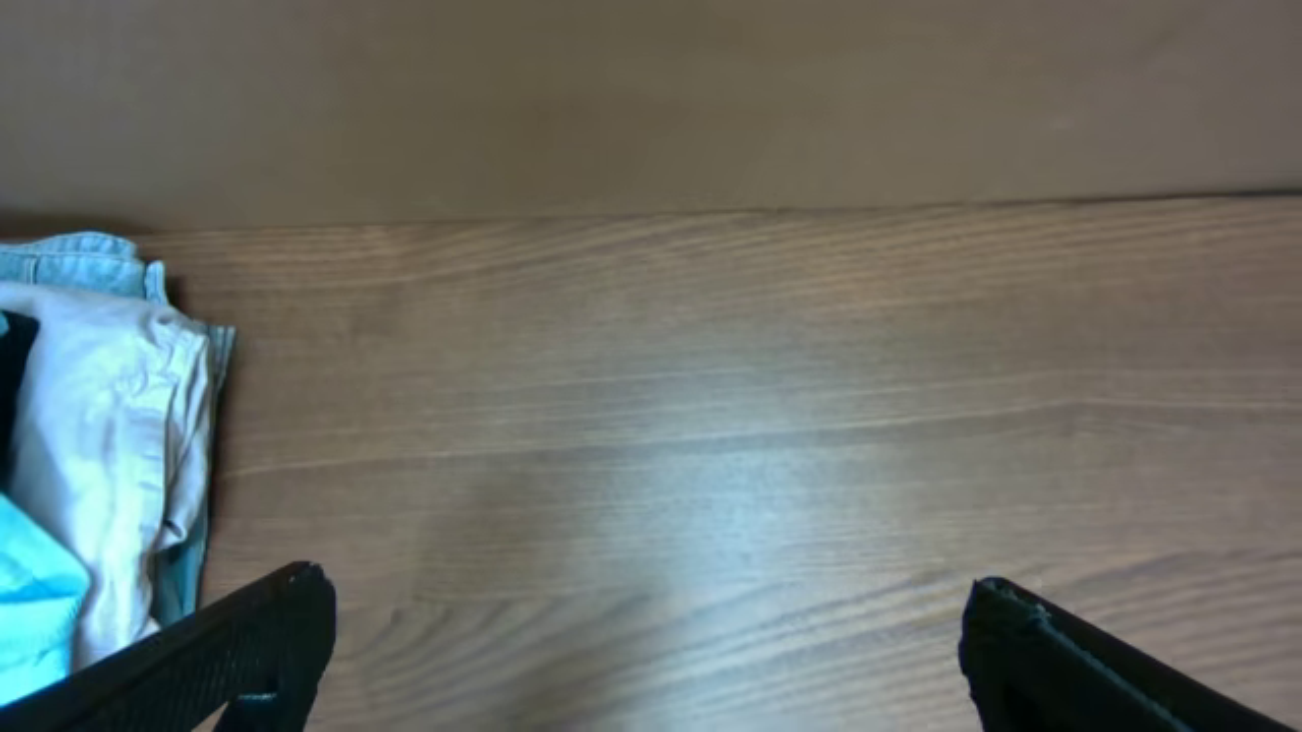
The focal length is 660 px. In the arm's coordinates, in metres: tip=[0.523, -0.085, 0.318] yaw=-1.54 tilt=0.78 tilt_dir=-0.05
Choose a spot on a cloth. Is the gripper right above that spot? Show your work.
Cloth: at (43, 576)
Going straight down, the gripper lands at: (609, 586)
Offset right in the image ≈ -0.252 m
Offset up in the image ≈ 0.003 m
Image right, in the arm's axes = (cos(yaw), sin(yaw)) = (cos(-1.54), sin(-1.54)) = (0.031, -1.000)
Image up, in the arm's axes = (-sin(yaw), cos(yaw)) = (1.000, 0.031)
Move = offset right · image right + offset up · image up = -0.252 · (0.031, -1.000) + 0.003 · (1.000, 0.031) = (-0.005, 0.252) m
Target = tip + move = (0.523, -0.085) + (-0.005, 0.252) = (0.518, 0.167) m
Distance to move = √((-0.005)² + 0.252²) = 0.252 m
Lined up (within 0.02 m)? 0.252 ≥ 0.02, so no
